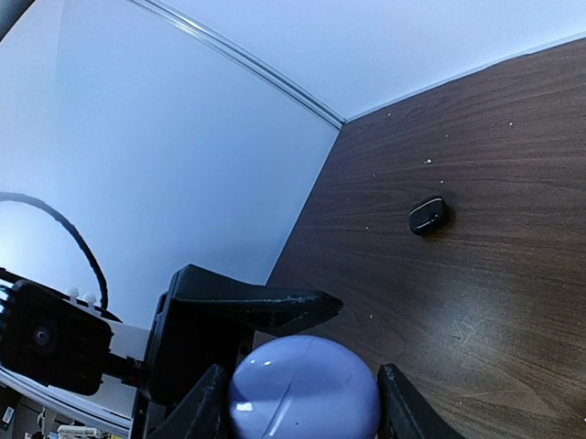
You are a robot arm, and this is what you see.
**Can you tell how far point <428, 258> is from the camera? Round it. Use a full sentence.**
Point <428, 258> sits 14 in from the camera.

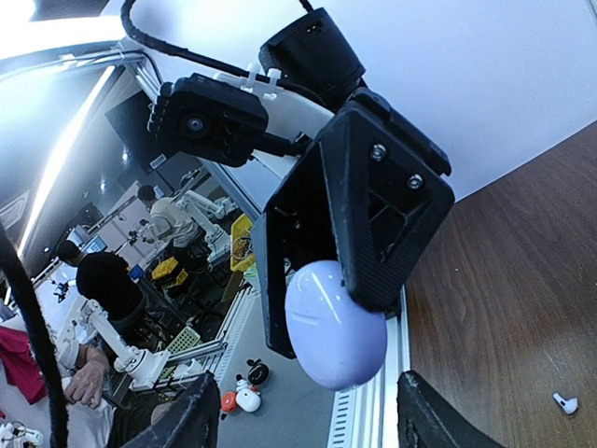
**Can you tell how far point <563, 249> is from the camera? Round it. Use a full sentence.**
Point <563, 249> sits 14 in from the camera.

